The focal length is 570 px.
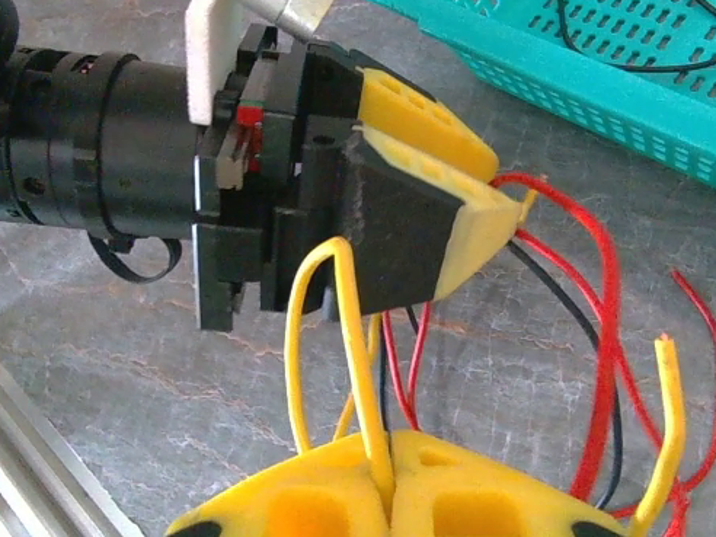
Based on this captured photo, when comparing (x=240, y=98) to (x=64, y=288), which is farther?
(x=64, y=288)

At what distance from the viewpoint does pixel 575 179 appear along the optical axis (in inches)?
11.47

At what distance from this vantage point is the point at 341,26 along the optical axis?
1.255 ft

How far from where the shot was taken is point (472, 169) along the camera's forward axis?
0.214m

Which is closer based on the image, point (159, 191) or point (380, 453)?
point (380, 453)

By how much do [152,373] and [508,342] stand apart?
21.4 cm

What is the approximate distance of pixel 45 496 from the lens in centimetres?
35.8

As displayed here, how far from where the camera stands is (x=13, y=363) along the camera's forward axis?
1.316 feet

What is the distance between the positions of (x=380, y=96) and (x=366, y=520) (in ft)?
0.525

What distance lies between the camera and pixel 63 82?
167mm

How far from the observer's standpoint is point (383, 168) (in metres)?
0.151

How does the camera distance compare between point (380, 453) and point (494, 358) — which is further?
point (494, 358)

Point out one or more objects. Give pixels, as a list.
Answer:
- yellow cable (293, 338)

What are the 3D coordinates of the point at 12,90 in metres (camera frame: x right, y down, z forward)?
(-0.096, -0.050, 0.162)

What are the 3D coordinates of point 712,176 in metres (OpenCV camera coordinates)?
(0.159, -0.041, 0.243)

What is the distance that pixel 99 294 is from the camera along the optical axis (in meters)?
0.390

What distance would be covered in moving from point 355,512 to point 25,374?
396 mm

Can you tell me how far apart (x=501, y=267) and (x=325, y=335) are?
103 mm
